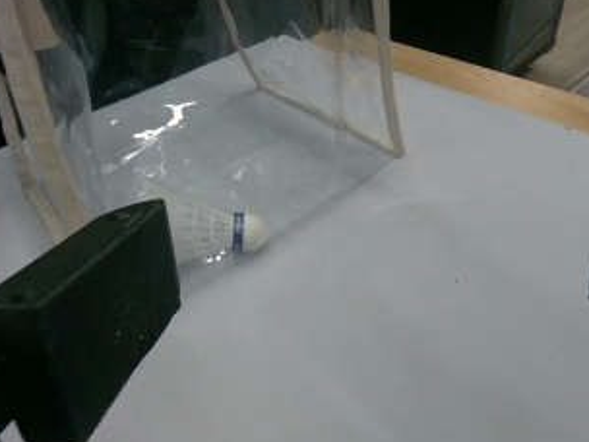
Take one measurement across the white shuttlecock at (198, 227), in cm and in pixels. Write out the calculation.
Actual size ≈ 4.1 cm
Edge pixels: (187, 261), (207, 204)
Size in the image = √((207 - 187)² + (261 - 204)²) = 60 px
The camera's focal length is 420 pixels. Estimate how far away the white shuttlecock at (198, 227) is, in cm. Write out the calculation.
Distance = focal length · actual size / size in the image = 420 · 4.1 / 60 = 28.7 cm
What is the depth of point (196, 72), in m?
0.51
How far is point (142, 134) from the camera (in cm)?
41.2
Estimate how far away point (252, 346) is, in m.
0.24
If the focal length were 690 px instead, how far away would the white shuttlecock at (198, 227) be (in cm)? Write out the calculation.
Distance = focal length · actual size / size in the image = 690 · 4.1 / 60 = 47.1 cm
